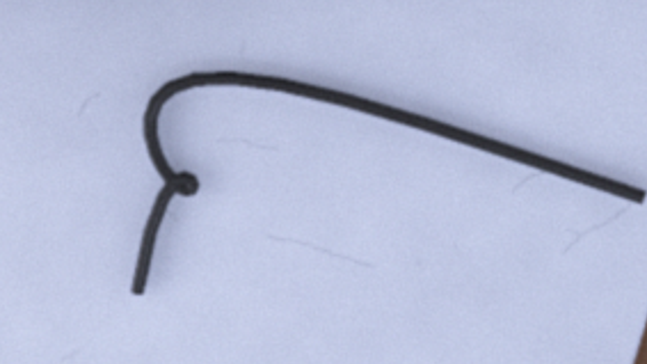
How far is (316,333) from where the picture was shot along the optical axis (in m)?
0.342

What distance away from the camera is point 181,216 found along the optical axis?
0.343 m

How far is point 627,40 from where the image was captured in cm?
29.6

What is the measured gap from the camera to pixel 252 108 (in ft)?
1.077

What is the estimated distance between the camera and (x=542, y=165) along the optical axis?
306mm
